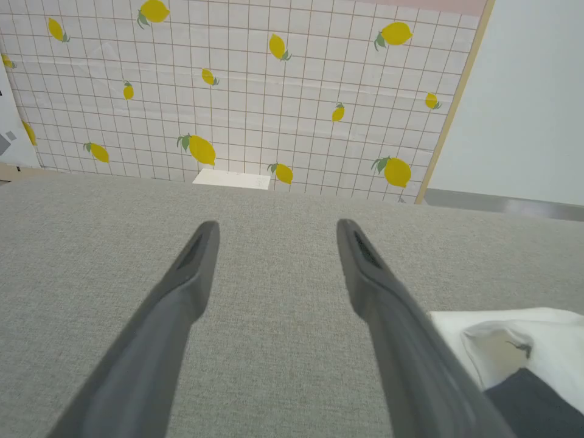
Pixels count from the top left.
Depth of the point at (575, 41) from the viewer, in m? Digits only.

0.833

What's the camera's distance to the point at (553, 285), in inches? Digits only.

11.8

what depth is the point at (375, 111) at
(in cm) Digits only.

78.4

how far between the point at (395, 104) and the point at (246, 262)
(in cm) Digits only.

67.0

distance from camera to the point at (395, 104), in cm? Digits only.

77.3

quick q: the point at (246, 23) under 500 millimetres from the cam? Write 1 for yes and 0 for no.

0

